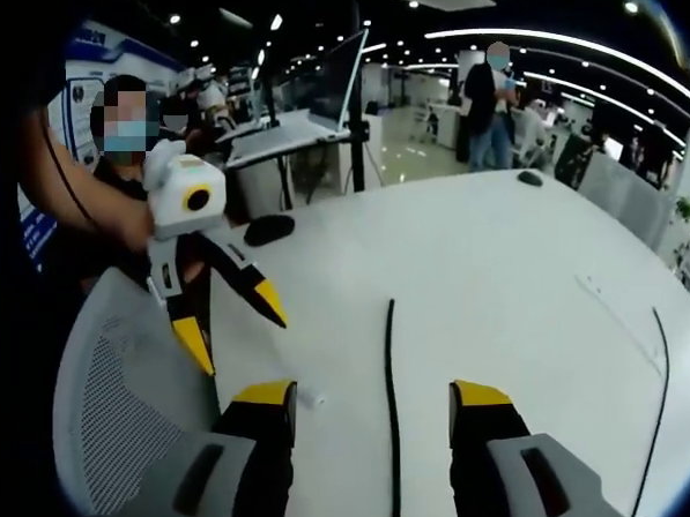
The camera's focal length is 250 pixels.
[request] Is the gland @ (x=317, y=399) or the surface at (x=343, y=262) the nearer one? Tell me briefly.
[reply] The gland @ (x=317, y=399).
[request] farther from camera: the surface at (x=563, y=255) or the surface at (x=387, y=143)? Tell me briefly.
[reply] The surface at (x=387, y=143), I'd say.
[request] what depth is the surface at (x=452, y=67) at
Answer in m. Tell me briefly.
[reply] 3.792 m or so.
